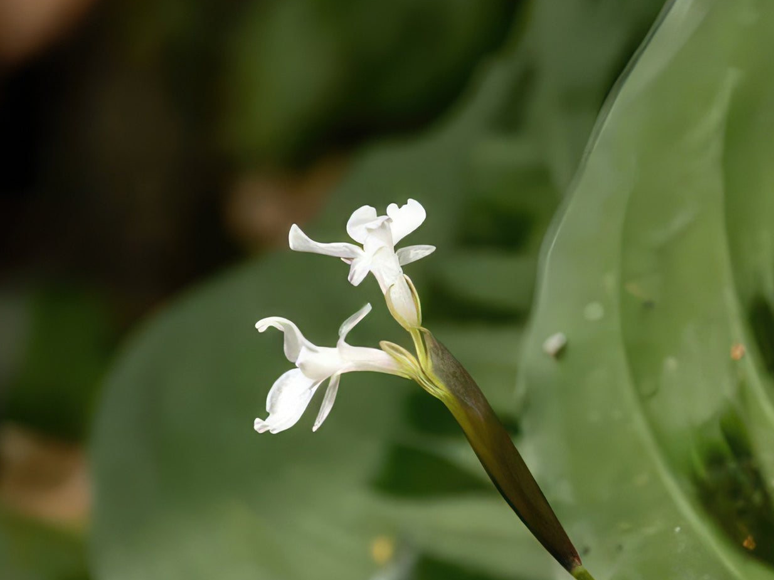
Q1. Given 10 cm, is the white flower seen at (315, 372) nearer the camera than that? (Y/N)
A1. N

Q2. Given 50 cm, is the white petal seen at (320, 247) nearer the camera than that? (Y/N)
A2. Y

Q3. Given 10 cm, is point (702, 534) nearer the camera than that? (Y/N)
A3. N

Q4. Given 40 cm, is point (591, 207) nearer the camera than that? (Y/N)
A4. Y

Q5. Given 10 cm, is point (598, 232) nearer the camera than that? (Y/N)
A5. N

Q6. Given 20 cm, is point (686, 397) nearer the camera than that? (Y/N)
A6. N

